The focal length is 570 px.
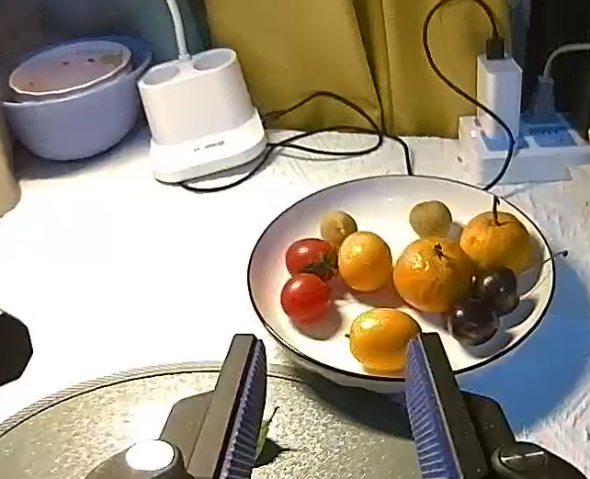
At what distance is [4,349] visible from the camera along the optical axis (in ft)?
0.391

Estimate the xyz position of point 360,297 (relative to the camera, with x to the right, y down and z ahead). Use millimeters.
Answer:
(39, 34, 334)

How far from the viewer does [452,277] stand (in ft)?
0.965

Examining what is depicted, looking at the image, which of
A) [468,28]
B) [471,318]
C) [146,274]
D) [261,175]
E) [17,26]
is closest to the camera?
[471,318]

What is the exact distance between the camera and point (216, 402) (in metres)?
0.098

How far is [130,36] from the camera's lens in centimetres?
53.1

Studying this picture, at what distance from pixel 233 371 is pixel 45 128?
1.375 feet

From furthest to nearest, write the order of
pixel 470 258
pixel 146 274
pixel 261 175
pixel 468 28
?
pixel 261 175, pixel 468 28, pixel 146 274, pixel 470 258

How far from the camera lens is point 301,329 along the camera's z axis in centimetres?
31.7

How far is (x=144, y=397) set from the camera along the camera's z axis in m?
0.293

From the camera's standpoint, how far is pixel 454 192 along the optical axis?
0.372m

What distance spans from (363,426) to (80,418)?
0.150 m

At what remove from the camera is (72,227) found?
42.7 cm

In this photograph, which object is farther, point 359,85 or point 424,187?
point 359,85

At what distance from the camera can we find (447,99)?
1.511ft

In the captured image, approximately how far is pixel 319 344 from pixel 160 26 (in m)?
0.319

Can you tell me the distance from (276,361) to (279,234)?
0.088m

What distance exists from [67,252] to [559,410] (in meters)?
0.345

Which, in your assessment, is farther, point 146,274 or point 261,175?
point 261,175

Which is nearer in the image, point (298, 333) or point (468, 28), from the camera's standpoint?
point (298, 333)

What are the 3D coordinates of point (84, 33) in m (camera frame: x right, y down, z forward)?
(-0.229, -0.216, 0.550)

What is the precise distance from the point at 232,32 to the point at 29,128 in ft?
0.653

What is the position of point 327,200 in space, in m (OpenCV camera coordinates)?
(0.022, -0.026, 0.383)
